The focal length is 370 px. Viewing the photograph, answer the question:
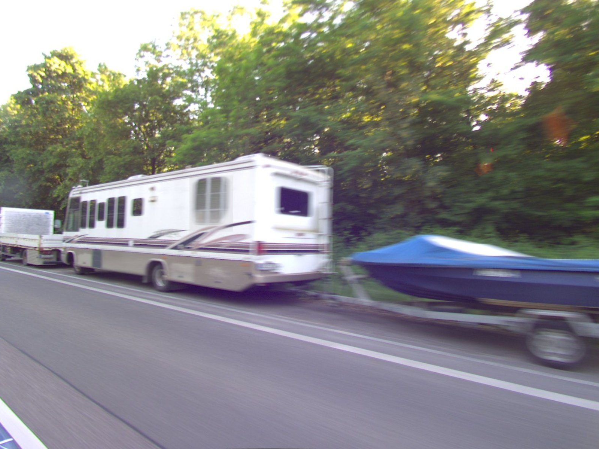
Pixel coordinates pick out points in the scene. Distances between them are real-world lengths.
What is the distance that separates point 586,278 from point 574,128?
1153 cm

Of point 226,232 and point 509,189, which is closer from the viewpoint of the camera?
point 226,232

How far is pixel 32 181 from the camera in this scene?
32585mm

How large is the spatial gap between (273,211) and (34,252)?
515 inches

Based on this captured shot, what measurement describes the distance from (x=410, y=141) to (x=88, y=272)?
485 inches

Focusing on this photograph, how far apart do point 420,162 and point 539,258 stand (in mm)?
8597

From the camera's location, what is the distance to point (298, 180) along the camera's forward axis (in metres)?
8.55

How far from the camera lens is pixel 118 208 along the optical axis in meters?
11.1

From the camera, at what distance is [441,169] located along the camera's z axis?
522 inches

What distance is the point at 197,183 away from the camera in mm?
8665

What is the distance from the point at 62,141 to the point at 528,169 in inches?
1500

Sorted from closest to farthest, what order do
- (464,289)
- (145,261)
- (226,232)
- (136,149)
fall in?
(464,289)
(226,232)
(145,261)
(136,149)

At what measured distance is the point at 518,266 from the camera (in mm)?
4941

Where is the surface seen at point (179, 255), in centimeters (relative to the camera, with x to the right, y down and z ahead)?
(-296, 74, 898)

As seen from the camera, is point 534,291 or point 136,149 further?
point 136,149

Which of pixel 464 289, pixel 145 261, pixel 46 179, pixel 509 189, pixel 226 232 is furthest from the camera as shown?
pixel 46 179

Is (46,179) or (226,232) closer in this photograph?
(226,232)

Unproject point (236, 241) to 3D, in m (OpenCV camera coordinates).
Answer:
(-1.35, 0.34, 7.78)

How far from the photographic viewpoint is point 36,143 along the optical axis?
34.5 m

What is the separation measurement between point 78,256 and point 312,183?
908cm

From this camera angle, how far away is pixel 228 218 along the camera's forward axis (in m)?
7.95

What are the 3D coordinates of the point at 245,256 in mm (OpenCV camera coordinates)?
(-1115, 635, 7547)

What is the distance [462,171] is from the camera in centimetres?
1530
